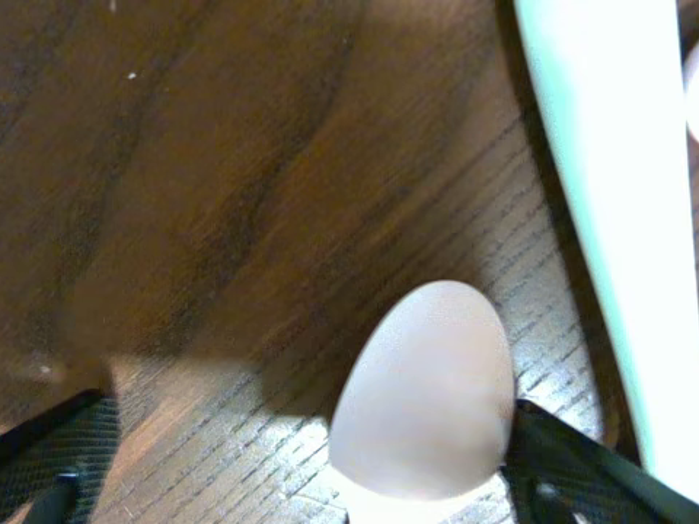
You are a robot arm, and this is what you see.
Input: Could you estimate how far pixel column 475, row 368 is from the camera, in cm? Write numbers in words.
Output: Nine centimetres.
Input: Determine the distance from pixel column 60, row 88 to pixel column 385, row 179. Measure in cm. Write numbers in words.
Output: Six centimetres.
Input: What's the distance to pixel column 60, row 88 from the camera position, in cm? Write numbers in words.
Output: Eight centimetres.
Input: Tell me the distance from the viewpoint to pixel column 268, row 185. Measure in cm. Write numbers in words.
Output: Eight centimetres.
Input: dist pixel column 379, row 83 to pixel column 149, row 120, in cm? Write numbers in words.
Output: Four centimetres.
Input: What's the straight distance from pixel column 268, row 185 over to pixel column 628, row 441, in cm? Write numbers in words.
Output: Nine centimetres.
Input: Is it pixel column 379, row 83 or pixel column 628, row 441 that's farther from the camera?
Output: Pixel column 628, row 441.
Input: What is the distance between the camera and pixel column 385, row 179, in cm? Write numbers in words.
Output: Eight centimetres.
